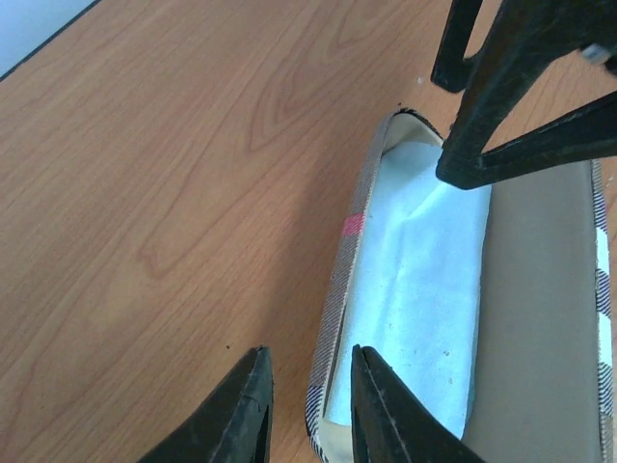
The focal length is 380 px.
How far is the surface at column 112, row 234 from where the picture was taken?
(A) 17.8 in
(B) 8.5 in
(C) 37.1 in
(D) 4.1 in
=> B
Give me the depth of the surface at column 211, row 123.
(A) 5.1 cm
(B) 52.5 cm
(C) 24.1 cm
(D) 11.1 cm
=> C
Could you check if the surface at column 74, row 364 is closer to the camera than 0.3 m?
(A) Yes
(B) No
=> A
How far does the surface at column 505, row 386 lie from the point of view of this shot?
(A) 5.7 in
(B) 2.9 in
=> A
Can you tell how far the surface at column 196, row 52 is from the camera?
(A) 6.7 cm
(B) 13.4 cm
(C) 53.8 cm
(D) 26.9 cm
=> D
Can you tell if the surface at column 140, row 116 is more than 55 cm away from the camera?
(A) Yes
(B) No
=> B
